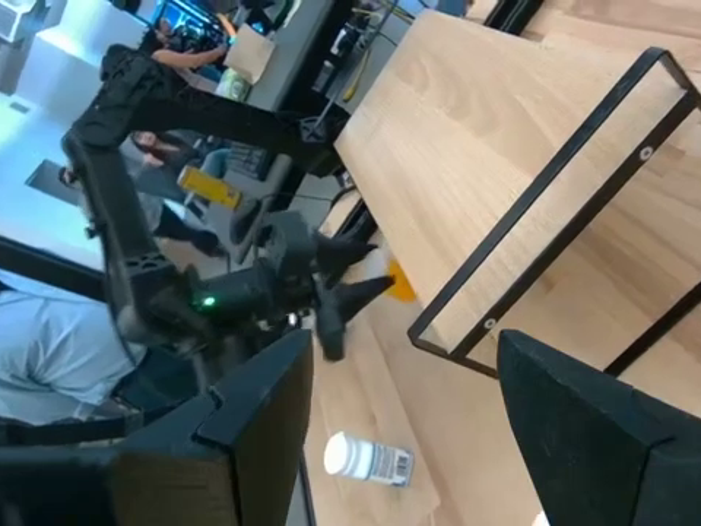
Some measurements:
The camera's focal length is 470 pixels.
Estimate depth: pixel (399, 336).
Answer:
601 millimeters
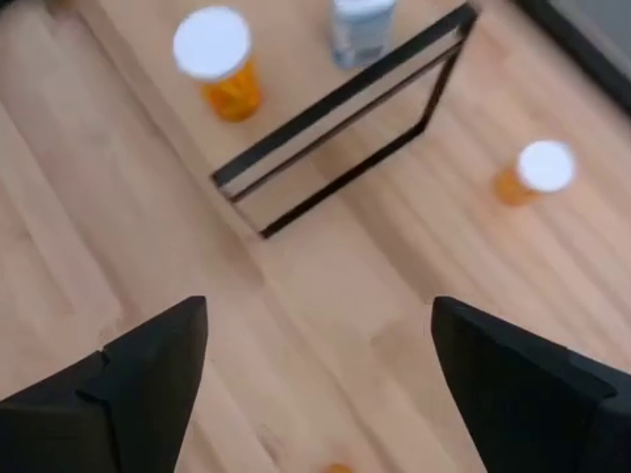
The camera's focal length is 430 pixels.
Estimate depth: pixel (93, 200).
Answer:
453 millimeters
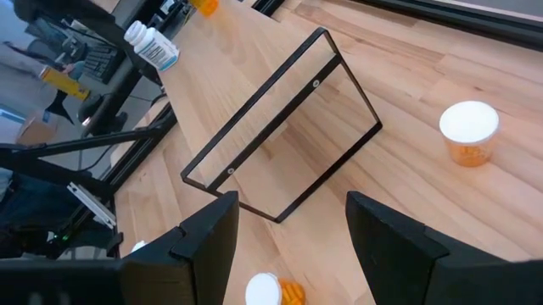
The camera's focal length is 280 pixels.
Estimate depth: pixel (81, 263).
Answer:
35 millimeters
